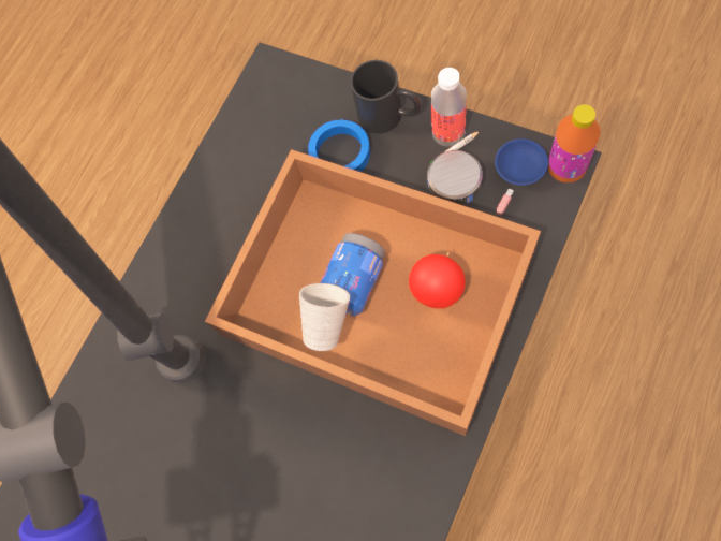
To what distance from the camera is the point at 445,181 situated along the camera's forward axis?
1101 mm

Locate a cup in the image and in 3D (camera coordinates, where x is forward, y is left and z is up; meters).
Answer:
(322, 319), at (0.959, 0.052, -0.066)

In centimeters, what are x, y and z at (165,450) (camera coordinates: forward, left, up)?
(104.2, 28.9, -26.6)

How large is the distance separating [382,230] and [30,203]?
564 millimetres

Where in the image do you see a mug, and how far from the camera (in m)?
(376, 86), 1.179 m

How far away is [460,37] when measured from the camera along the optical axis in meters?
2.309

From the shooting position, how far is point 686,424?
182.6 cm

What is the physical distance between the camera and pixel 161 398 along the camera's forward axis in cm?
107.0

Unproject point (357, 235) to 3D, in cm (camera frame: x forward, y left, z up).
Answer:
(104.5, 0.4, 5.2)

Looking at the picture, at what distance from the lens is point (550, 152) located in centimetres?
109.7

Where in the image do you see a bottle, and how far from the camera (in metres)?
(449,108), 1.059 metres

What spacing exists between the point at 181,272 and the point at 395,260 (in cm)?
34.6

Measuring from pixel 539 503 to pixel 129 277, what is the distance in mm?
1204

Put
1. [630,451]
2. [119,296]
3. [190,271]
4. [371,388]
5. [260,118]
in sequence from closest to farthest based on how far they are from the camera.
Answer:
1. [119,296]
2. [371,388]
3. [190,271]
4. [260,118]
5. [630,451]

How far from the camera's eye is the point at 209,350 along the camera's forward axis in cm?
108.8

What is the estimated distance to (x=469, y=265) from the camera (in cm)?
108.4

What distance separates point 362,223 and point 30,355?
643mm

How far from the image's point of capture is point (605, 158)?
82.83 inches

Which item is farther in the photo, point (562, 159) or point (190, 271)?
point (190, 271)

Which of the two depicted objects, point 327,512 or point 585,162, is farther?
point 585,162

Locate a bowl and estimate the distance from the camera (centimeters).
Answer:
(521, 161), 113.2 centimeters
